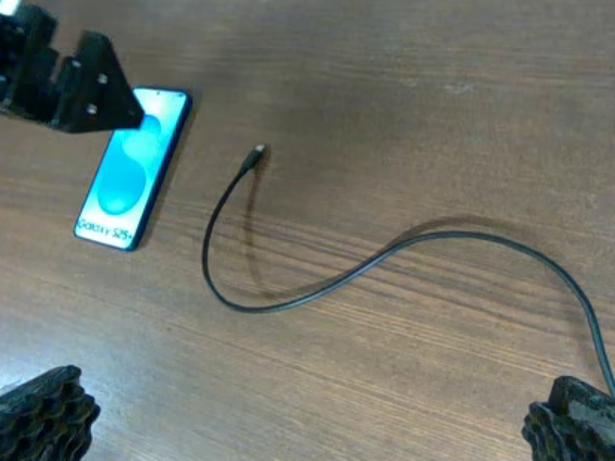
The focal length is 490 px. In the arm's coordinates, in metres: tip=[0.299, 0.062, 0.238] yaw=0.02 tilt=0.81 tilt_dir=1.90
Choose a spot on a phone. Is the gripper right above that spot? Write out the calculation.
Phone: at (138, 155)
Going straight down, the gripper lands at: (435, 391)
Offset right in the image ≈ -0.255 m
Offset up in the image ≈ 0.207 m
Image right, in the arm's axes = (cos(yaw), sin(yaw)) = (cos(0.02), sin(0.02)) = (1.000, 0.020)
Image up, in the arm's axes = (-sin(yaw), cos(yaw)) = (-0.020, 1.000)
Move = offset right × image right + offset up × image up = -0.255 × (1.000, 0.020) + 0.207 × (-0.020, 1.000) = (-0.259, 0.202) m
Target = tip + move = (0.299, 0.062) + (-0.259, 0.202) = (0.040, 0.264) m
Distance to move = √((-0.259)² + 0.202²) = 0.328 m
Lined up (within 0.02 m)? 0.328 ≥ 0.02, so no
